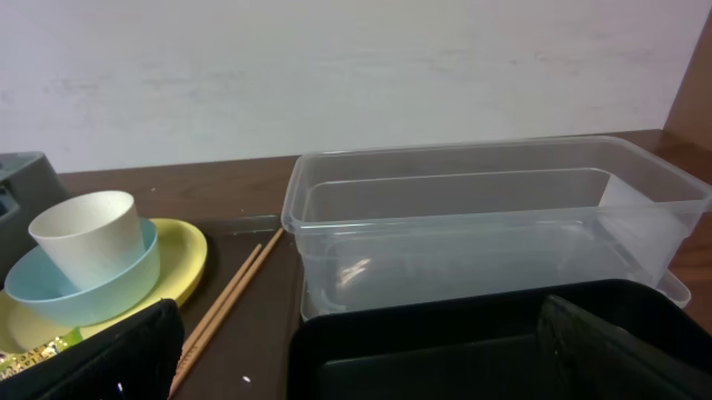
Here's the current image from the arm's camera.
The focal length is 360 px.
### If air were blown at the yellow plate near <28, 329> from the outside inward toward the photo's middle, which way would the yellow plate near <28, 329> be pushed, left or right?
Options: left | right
right

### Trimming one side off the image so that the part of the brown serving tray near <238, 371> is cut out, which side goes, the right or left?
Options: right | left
left

